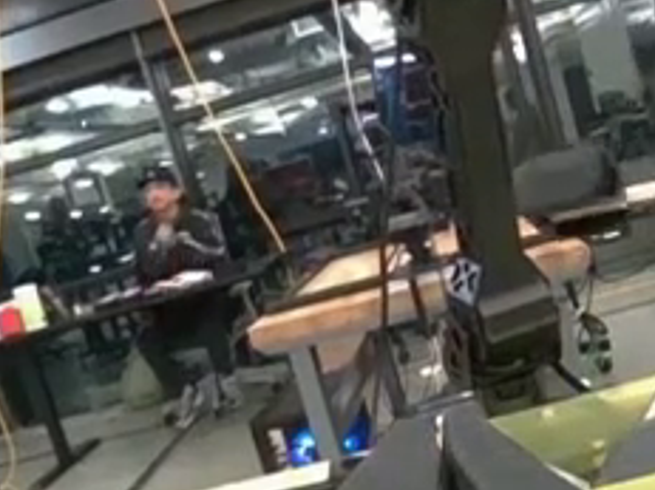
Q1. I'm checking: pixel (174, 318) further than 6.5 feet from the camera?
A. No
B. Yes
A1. B

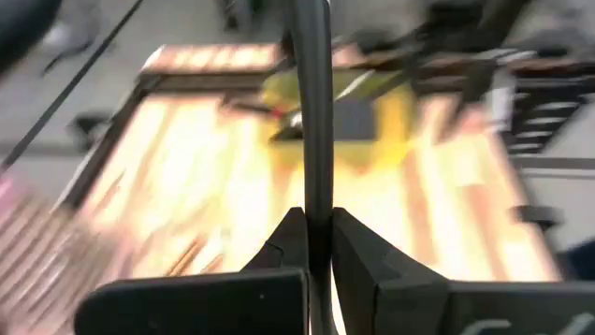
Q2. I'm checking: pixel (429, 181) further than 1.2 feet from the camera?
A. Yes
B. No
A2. A

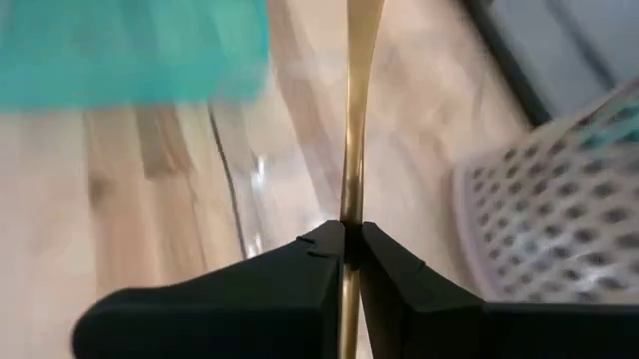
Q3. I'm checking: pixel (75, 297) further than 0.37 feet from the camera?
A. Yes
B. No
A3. A

